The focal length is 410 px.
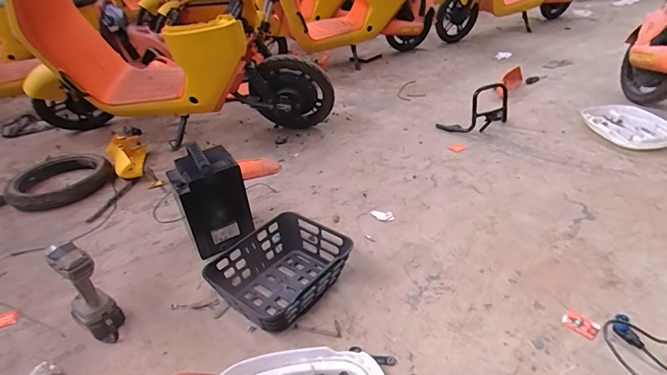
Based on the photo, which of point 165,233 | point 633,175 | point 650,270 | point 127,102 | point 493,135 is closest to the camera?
point 650,270

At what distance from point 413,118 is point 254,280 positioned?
1.289 m

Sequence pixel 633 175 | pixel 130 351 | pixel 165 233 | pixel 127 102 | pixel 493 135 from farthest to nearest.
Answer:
1. pixel 493 135
2. pixel 127 102
3. pixel 633 175
4. pixel 165 233
5. pixel 130 351

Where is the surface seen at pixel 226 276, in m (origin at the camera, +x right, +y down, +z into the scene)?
(-0.288, 0.239, 1.095)

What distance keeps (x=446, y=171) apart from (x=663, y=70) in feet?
4.135

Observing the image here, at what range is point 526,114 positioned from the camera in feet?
7.066

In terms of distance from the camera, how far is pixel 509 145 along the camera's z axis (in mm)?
1817

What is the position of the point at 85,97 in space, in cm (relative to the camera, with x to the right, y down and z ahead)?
(-101.2, -36.8, 166.4)

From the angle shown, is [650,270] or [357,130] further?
[357,130]

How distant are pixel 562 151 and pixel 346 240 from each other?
1.160 meters

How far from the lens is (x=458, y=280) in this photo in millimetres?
1102

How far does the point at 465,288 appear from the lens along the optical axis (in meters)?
1.077

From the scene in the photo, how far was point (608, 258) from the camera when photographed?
115.7 centimetres

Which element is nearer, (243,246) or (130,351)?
(130,351)

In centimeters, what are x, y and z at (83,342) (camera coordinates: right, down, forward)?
(-61.5, 38.1, 100.3)

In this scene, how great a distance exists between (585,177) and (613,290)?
606 mm

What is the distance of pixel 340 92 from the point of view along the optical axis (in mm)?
2491

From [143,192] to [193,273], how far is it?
52.1cm

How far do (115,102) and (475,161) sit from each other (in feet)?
4.970

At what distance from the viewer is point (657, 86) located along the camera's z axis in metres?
2.033

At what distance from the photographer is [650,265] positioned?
1.126 meters

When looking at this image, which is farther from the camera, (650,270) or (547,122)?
(547,122)

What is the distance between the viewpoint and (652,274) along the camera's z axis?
1.099 metres
